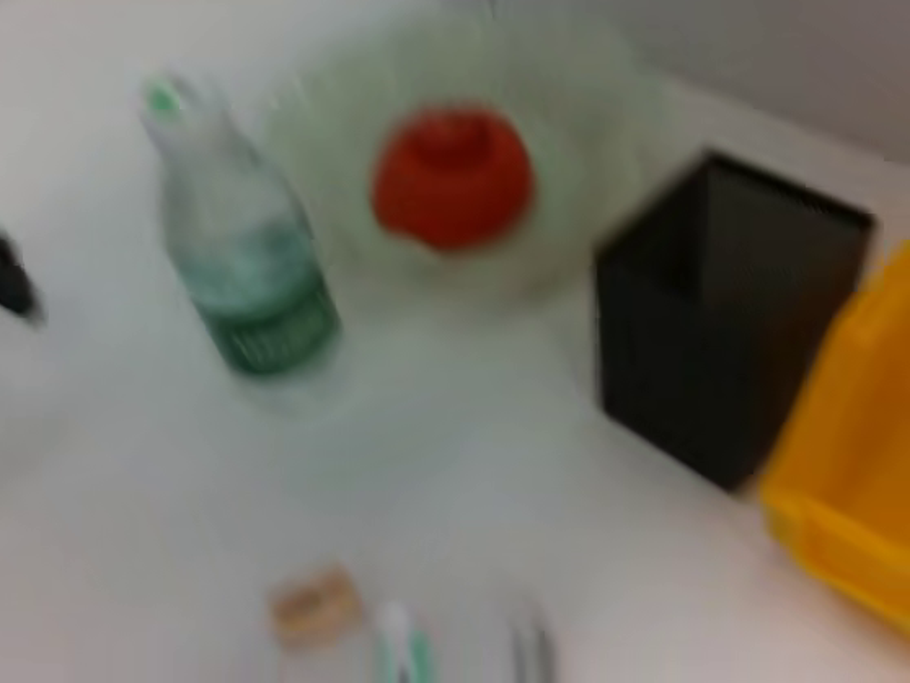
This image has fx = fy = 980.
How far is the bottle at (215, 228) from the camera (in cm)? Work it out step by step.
Real size ≈ 5.7 cm
Endpoints: (168, 252), (290, 191)
Apparent size = √((290 - 168)² + (252 - 191)²) = 136 px
Depth = focal length × real size / apparent size = 980 × 5.7 / 136 = 41.1 cm
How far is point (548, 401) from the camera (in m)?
0.457
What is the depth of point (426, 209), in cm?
51.1
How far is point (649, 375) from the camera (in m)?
0.397
